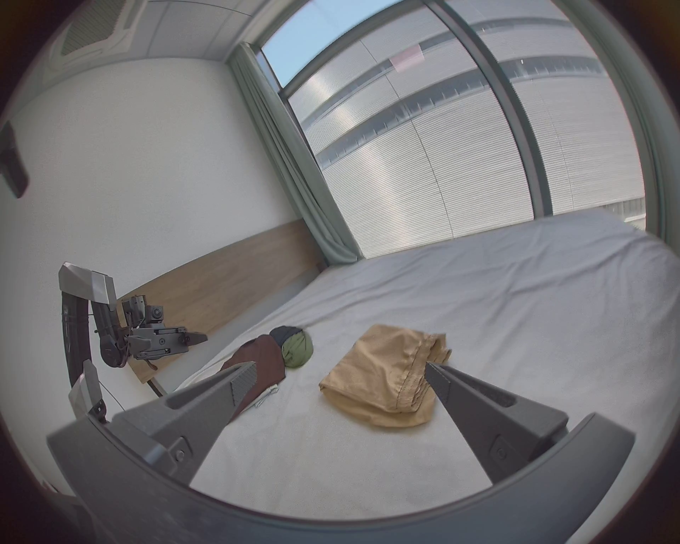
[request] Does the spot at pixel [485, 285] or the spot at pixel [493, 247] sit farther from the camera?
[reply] the spot at pixel [493, 247]
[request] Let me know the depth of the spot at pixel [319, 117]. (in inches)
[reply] 45.9 inches
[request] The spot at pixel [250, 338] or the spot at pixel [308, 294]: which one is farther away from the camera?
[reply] the spot at pixel [308, 294]
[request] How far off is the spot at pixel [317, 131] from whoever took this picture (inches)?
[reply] 47.7 inches
